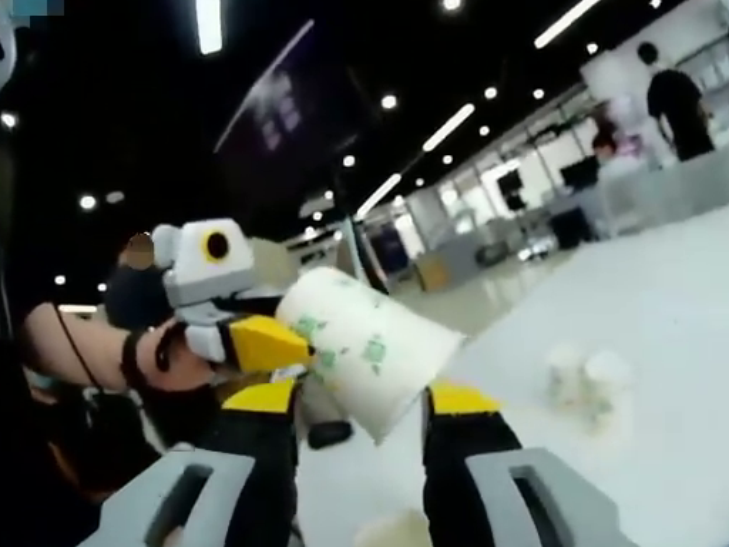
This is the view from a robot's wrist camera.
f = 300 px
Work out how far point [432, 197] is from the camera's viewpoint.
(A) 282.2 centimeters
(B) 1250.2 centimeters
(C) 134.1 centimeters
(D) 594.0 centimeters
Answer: (D) 594.0 centimeters
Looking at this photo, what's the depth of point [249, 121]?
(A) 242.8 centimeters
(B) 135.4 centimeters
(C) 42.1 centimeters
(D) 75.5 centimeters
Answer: (D) 75.5 centimeters
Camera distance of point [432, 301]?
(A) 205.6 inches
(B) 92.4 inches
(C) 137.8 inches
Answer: (A) 205.6 inches
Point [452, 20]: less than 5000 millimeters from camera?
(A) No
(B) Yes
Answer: (B) Yes
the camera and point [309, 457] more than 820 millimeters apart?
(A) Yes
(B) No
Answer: (B) No
